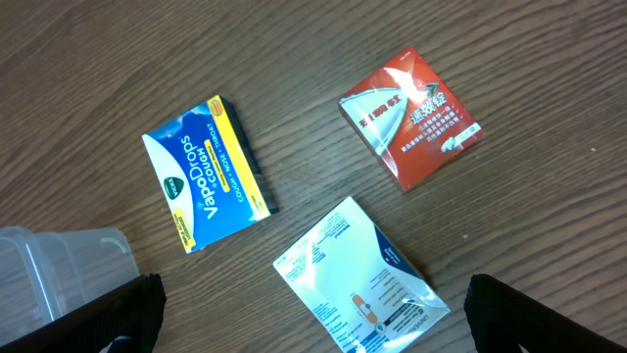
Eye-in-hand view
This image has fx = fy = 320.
**Question:** Planning a pinch grasp: is the red box narrower than the 6 inches finger gap?
**Answer:** Yes

**Question:** What depth would a depth sensor at the camera report for the red box?
**Answer:** Approximately 9.3 inches

